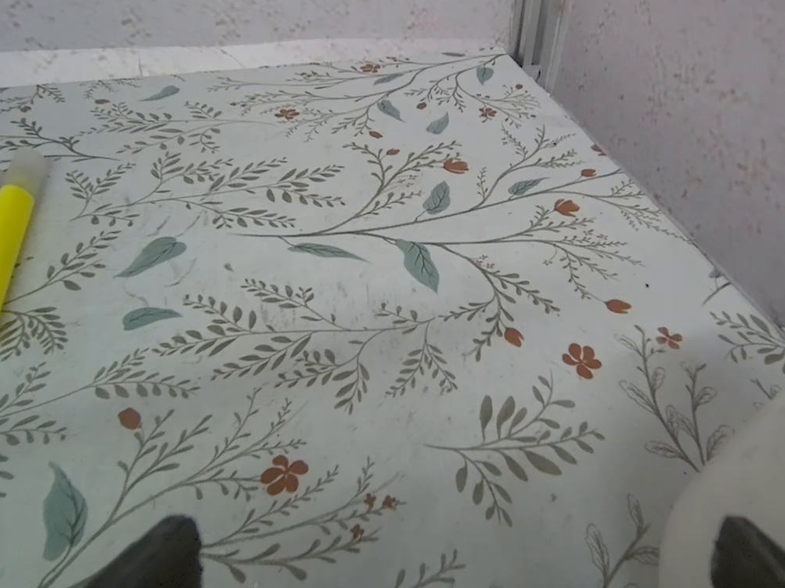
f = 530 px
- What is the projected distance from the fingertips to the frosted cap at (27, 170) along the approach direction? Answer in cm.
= 20.9
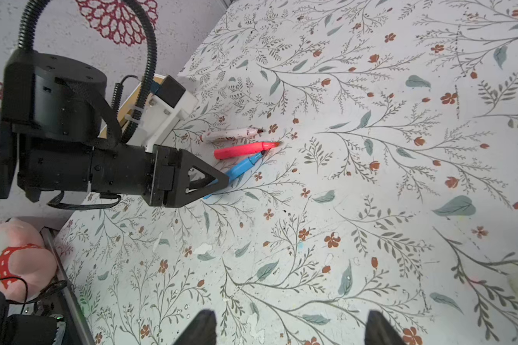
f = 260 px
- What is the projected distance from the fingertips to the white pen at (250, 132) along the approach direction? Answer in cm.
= 33.5
